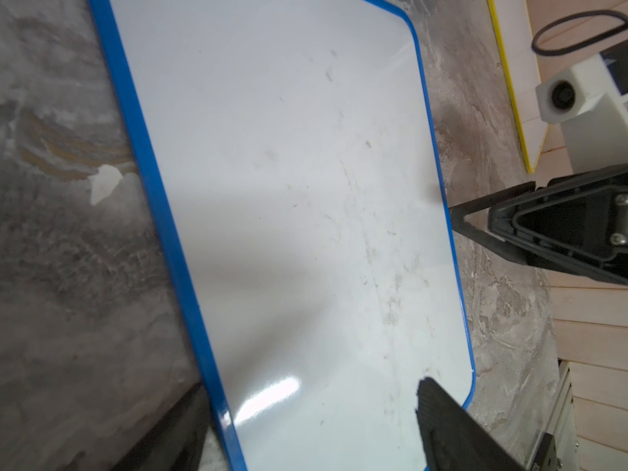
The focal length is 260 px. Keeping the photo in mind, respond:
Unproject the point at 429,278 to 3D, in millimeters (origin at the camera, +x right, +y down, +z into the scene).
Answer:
(87, 30, 198)

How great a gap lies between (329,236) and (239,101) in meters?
0.07

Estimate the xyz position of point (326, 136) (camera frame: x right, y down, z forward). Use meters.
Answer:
(0.007, -0.049, 0.142)

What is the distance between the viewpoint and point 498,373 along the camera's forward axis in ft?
0.91

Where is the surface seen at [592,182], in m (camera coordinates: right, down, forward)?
(0.162, -0.029, 0.153)

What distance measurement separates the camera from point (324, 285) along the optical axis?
0.13 meters

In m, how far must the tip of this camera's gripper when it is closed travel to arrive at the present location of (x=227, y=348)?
0.04

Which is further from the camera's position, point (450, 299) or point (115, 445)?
point (450, 299)

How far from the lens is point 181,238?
0.09 metres

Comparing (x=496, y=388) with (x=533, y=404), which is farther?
(x=533, y=404)

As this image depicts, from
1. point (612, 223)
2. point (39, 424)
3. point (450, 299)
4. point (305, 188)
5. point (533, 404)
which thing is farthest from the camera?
point (533, 404)

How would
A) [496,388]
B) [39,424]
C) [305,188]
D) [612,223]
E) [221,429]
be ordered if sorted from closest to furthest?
1. [39,424]
2. [221,429]
3. [305,188]
4. [612,223]
5. [496,388]

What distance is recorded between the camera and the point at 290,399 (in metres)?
0.12

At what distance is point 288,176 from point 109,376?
0.09m

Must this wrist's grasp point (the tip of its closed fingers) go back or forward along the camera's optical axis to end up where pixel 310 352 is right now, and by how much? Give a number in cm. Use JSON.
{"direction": "forward", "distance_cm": 3.1}

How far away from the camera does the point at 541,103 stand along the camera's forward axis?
0.665 ft

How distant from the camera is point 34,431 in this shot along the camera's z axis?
0.224ft

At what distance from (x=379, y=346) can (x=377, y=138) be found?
12.1 cm

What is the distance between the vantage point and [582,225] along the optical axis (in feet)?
0.53

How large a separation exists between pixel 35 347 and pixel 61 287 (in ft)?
0.05

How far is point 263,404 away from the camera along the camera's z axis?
0.356 ft

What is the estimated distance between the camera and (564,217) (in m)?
0.17

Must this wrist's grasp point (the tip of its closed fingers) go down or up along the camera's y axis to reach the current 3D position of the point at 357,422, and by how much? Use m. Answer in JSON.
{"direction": "down", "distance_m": 0.044}

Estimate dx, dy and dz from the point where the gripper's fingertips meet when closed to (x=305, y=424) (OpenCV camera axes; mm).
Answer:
(-4, 30, 27)

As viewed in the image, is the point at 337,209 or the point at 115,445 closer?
the point at 115,445

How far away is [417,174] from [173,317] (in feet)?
0.59
